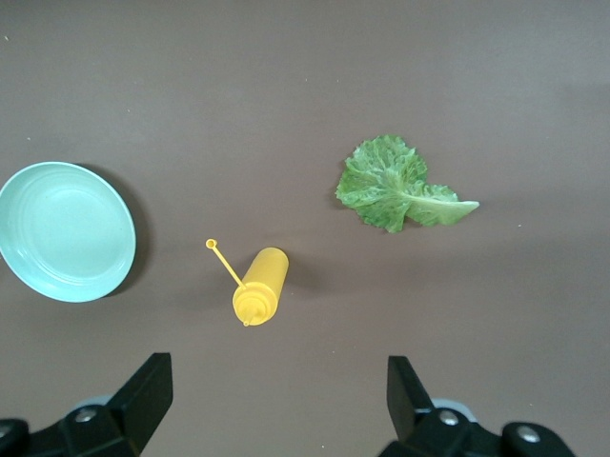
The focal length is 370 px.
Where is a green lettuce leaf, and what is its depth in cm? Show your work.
Position in the image: (396, 187)
Edges: (352, 153), (435, 225)
Apparent span = sqrt((435 - 352)^2 + (225 - 153)^2) = 110 px
Physical span: about 14.3 cm
Distance = focal length * physical span / apparent span = 370 * 14.3 / 110 = 48.1 cm
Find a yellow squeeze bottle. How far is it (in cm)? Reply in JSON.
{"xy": [259, 287], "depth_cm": 38.5}
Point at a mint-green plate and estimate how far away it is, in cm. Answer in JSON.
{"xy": [62, 231], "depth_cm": 52.3}
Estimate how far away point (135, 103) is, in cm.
48.4
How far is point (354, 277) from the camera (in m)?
0.52
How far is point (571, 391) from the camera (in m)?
0.55
